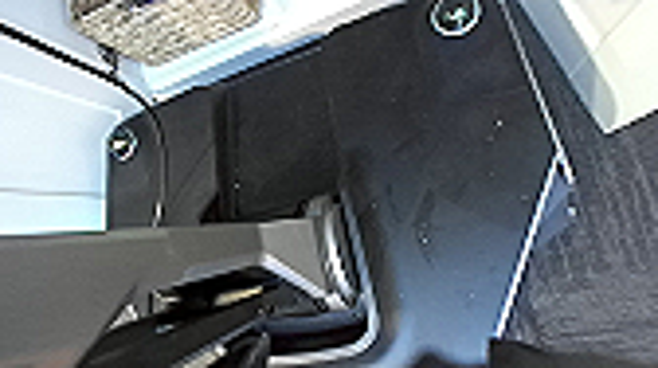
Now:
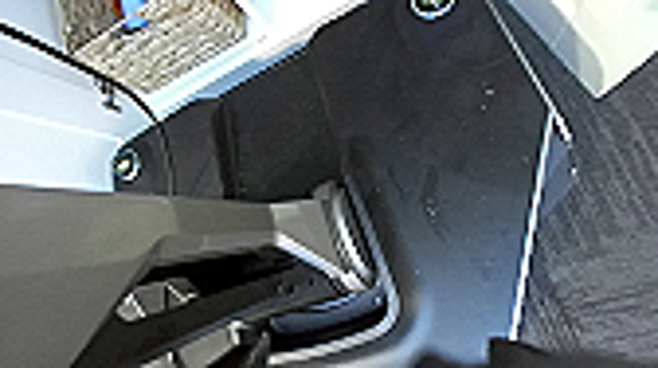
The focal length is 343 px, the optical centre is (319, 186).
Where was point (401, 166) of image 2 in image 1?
[399, 186]
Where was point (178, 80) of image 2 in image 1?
[185, 56]
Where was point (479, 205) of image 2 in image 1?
[472, 237]
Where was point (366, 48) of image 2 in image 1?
[379, 58]
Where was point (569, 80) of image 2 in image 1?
[581, 111]
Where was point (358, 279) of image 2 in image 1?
[342, 301]
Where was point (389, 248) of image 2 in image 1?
[376, 268]
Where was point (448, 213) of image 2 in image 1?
[440, 241]
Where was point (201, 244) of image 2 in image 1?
[183, 276]
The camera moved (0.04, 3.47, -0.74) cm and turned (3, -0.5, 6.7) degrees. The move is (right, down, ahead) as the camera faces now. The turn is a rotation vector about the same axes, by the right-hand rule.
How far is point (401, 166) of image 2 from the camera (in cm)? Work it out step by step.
In image 1: (399, 186)
Lens distortion: small
With the camera's turn undone = (399, 186) rotated by (-3, 0.5, -6.7) degrees = (403, 194)
Parallax in y = 194 - 166 = 28 px
Pixels from centre = 194 - 186 = 8 px
Depth = (focal length * move down - pixels from centre * move ahead) / parallax = (343 * 3.47 - 8 * (-0.74)) / 28 = (1190.21 - (-5.92)) / 28 = 1196.13 / 28 = 42.7 cm
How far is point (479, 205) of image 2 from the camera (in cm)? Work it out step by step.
In image 1: (472, 237)
Lens distortion: small
With the camera's turn undone = (472, 237) rotated by (-3, 0.5, -6.7) degrees = (483, 237)
Parallax in y = 237 - 205 = 32 px
Pixels from centre = 237 - 186 = 51 px
Depth = (focal length * move down - pixels from centre * move ahead) / parallax = (343 * 3.47 - 51 * (-0.74)) / 32 = (1190.21 - (-37.74)) / 32 = 1227.95 / 32 = 38.4 cm
